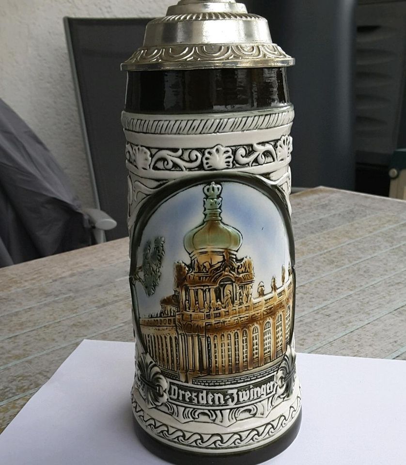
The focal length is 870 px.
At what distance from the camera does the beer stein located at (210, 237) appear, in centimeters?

43.9 centimeters

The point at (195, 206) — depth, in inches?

17.3 inches

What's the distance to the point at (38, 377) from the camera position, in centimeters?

56.6 centimeters

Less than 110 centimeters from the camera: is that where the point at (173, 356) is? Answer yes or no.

yes

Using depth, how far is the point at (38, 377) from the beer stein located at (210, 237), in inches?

7.5 inches

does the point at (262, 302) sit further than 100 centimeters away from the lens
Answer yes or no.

no

